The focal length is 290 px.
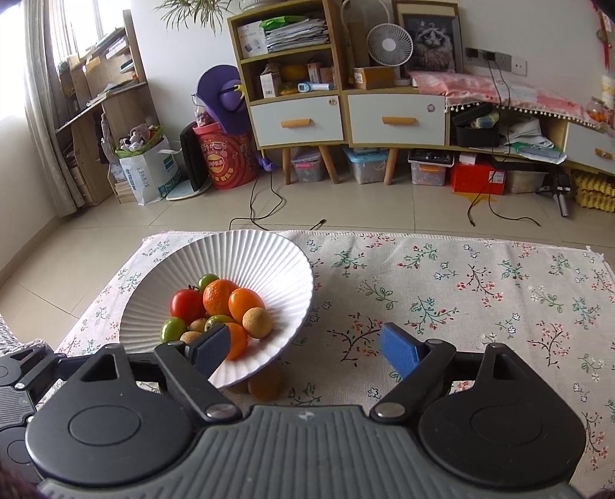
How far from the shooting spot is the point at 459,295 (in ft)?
0.857

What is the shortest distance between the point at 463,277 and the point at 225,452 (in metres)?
0.300

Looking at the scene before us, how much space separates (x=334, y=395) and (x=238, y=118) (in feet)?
3.991

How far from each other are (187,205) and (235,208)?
12.07 inches

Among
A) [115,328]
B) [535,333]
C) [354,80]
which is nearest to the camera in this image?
[535,333]

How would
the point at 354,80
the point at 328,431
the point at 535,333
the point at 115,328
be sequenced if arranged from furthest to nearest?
1. the point at 354,80
2. the point at 115,328
3. the point at 535,333
4. the point at 328,431

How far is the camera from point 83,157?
4.916ft

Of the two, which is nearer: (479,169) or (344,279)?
(344,279)

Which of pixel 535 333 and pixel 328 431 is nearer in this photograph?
pixel 328 431

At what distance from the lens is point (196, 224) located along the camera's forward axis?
114.7 cm

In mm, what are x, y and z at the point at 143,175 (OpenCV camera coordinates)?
(-871, -462, 1318)

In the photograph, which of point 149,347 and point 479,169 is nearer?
point 149,347

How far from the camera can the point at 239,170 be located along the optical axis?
4.247 feet

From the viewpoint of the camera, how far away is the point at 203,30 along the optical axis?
0.988m

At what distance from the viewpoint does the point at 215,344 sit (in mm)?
112

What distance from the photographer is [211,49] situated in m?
1.063

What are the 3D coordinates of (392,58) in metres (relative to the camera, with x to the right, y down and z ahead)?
(0.328, -0.764, 0.842)

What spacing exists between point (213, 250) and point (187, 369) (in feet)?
0.904

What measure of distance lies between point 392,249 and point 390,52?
0.946 m

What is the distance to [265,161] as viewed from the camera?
1.211 meters

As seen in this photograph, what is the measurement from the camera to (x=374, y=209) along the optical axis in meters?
1.004

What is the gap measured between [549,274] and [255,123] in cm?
110.0

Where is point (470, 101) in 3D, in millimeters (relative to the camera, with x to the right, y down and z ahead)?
(577, -556, 764)
